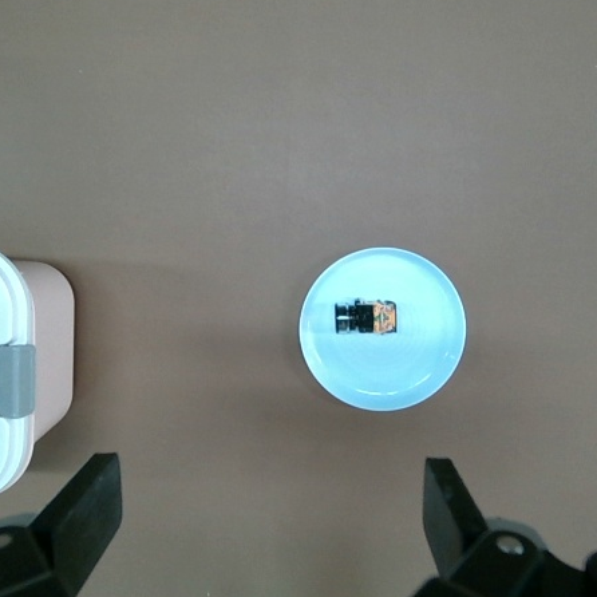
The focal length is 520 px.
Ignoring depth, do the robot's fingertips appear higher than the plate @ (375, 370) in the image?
No.
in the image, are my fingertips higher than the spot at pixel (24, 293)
No.
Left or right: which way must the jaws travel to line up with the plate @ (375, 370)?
Right.
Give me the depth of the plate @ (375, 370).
0.595 m.
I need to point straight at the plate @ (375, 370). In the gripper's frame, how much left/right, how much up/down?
0.089 m to the right, 0.091 m down.
